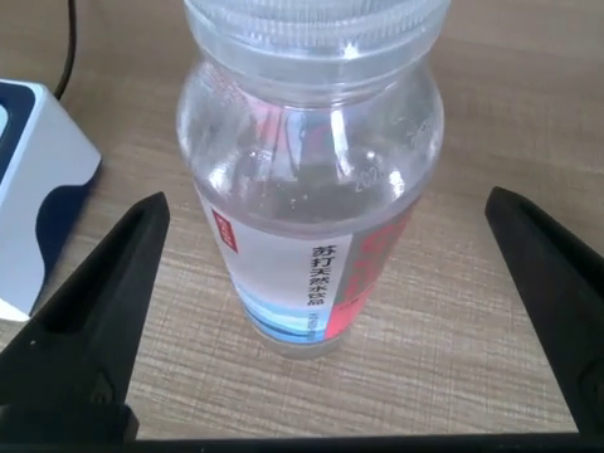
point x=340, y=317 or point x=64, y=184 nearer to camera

point x=340, y=317

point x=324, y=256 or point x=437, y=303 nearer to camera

point x=324, y=256

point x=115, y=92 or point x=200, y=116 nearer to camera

point x=200, y=116

